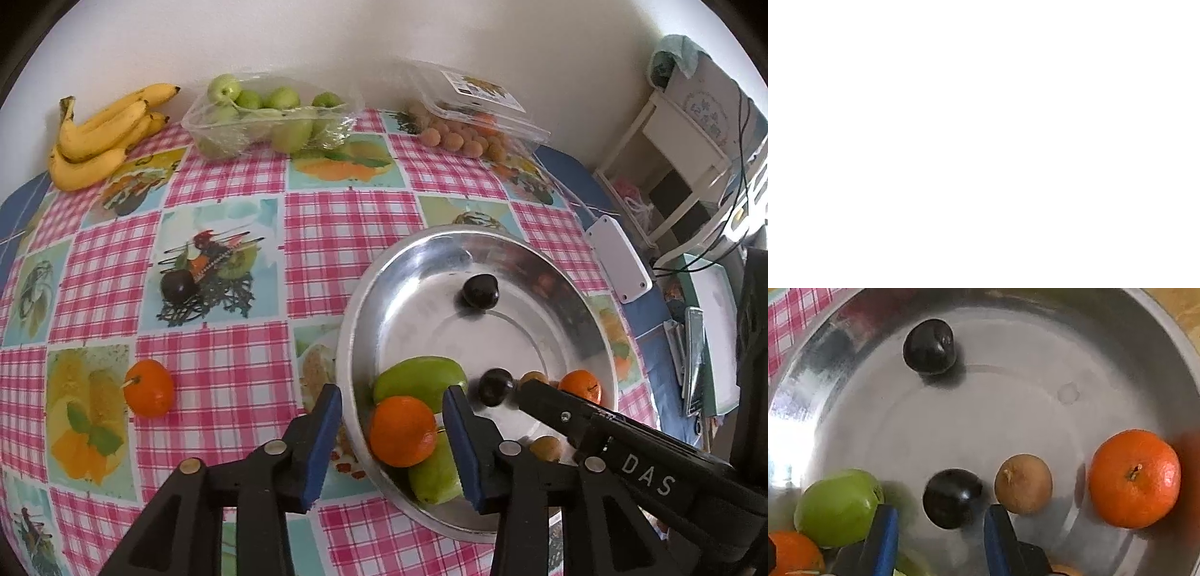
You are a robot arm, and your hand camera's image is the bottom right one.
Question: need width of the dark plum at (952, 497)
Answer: 2.7 centimetres.

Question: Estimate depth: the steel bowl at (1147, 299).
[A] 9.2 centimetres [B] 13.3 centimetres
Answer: B

